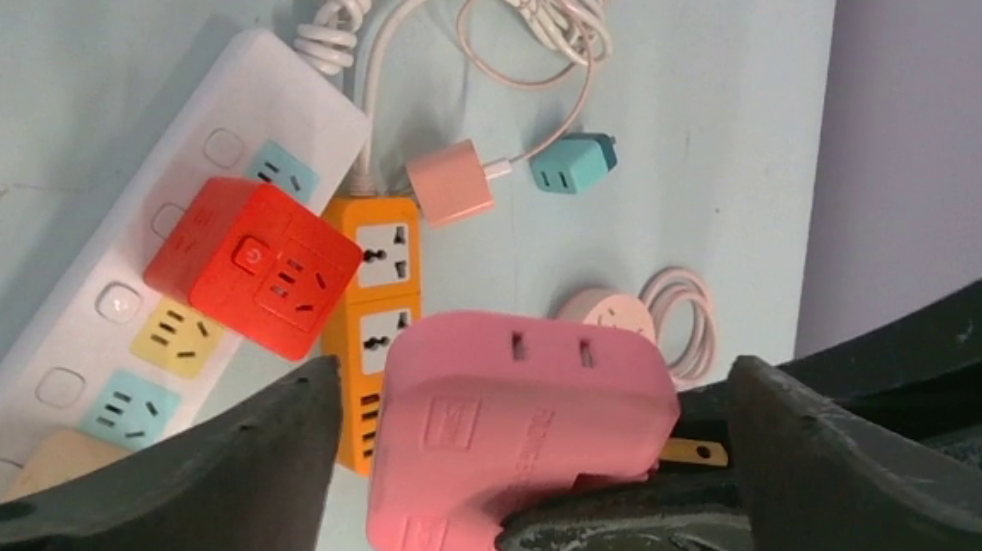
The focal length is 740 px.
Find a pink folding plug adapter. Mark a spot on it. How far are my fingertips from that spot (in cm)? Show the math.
Where the fingertips would meet: pixel (532, 370), depth: about 14.9 cm
Pink folding plug adapter: pixel (527, 412), depth: about 13.0 cm
Forward = object depth - fingertip depth = 13.0 - 14.9 = -1.9 cm
Right of the fingertips: about -0.1 cm
Down from the fingertips: about 0.5 cm
Straight-line distance = sqrt(forward^2 + right^2 + down^2) = sqrt((-1.9)^2 + (-0.1)^2 + 0.5^2) = 2.0 cm
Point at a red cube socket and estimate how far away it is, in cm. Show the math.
Position in the image: (254, 261)
Opposite edges: (182, 218), (332, 305)
Apparent size = sqrt((332 - 182)^2 + (305 - 218)^2) = 173 px
Real size: about 7.5 cm
Distance = focal length * real size / apparent size = 740 * 7.5 / 173 = 32.1 cm
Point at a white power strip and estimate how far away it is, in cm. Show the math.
Position in the image: (114, 364)
Opposite edges: (68, 270), (218, 377)
Apparent size = sqrt((218 - 68)^2 + (377 - 270)^2) = 184 px
Real size: about 8.0 cm
Distance = focal length * real size / apparent size = 740 * 8.0 / 184 = 32.2 cm
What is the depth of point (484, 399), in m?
0.13
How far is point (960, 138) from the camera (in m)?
0.75
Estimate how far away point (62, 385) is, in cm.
31.2
